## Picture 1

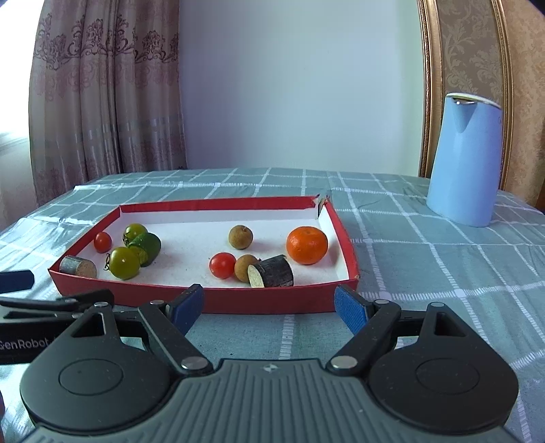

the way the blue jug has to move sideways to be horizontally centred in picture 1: left.
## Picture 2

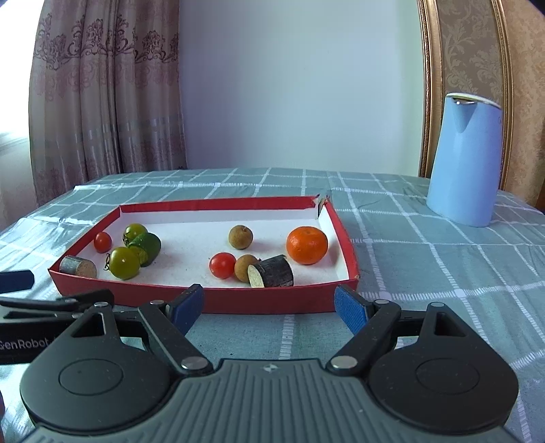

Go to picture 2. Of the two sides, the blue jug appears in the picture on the right.
